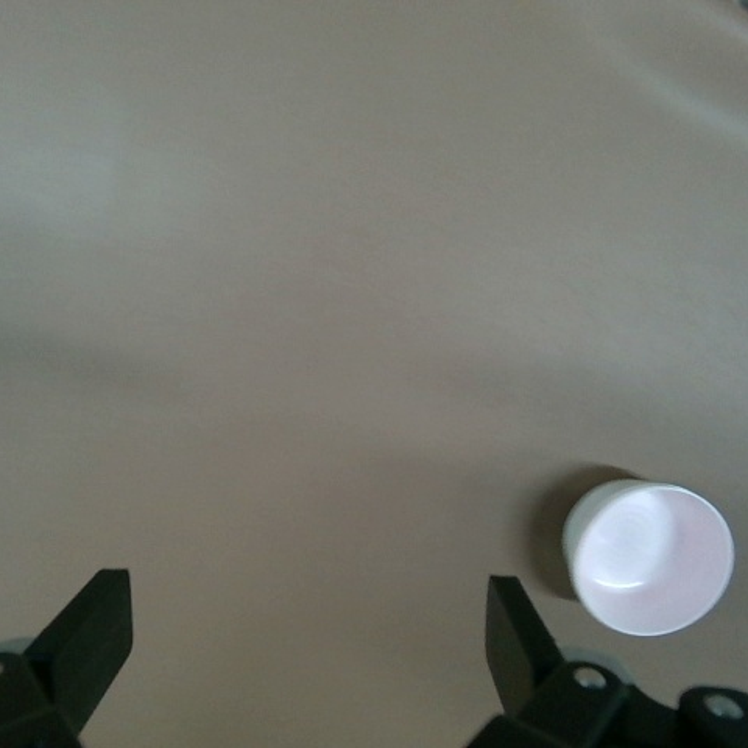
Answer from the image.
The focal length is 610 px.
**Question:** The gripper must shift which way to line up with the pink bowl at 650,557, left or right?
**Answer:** Right.

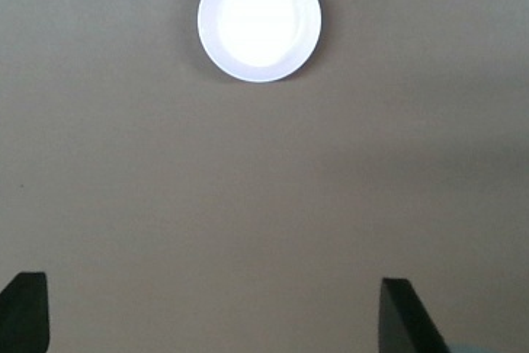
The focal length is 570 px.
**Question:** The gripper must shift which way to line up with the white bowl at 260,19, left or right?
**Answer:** Right.

